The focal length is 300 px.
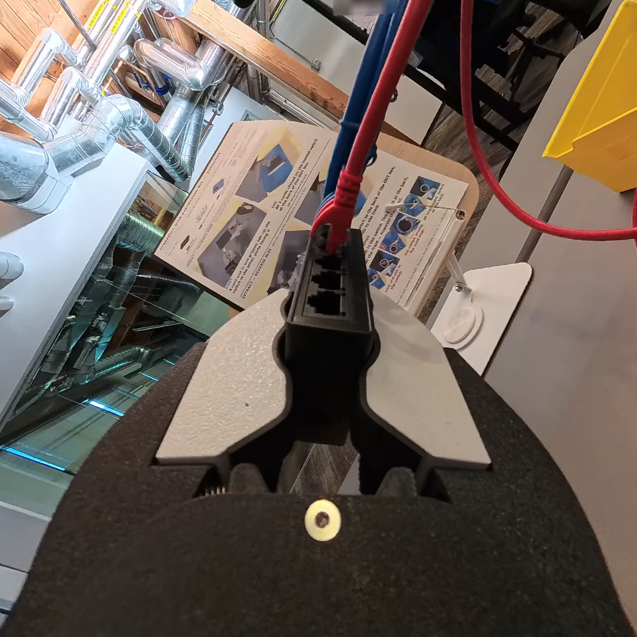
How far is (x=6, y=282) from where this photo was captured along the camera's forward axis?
7.705 feet

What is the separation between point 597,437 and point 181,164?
11.885ft

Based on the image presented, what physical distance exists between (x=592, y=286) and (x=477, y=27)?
9.777 feet

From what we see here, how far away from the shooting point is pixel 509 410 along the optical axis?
0.073 m

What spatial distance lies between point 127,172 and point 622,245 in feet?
9.941

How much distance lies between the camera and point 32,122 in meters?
1.867

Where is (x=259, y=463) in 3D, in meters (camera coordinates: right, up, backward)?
(-0.014, -0.034, -0.071)

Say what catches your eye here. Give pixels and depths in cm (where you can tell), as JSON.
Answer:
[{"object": "blue cord", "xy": [348, 139]}, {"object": "black ethernet switch", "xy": [331, 325], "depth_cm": 8.1}, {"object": "white-based stand", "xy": [487, 295], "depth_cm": 45.7}, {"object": "yellow bin", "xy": [626, 103]}, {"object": "instruction sheet", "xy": [263, 201], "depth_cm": 43.4}]

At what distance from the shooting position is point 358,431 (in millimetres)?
78

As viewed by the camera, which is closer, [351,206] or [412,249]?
[351,206]

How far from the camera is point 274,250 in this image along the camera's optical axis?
0.413 m

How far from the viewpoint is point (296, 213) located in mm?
414

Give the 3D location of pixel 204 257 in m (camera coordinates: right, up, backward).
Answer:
(-0.171, 0.094, -0.454)

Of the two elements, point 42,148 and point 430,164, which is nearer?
point 430,164

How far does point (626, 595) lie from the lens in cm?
19.5

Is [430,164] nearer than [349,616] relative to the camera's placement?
No

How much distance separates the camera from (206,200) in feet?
1.638

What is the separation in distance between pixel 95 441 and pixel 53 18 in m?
4.454
